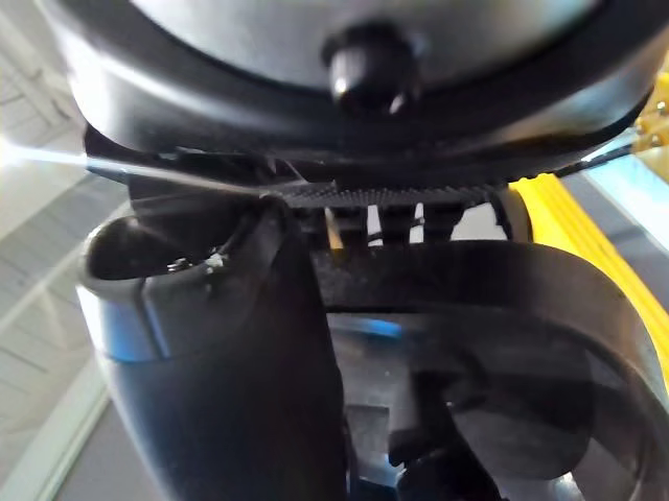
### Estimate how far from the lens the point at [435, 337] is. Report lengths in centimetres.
8.9

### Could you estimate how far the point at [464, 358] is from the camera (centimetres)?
8.9

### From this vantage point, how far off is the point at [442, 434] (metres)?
0.096

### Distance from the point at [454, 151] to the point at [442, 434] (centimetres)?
8.3

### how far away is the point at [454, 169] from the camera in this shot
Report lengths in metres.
0.063

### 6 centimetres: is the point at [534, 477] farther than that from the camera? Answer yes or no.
yes

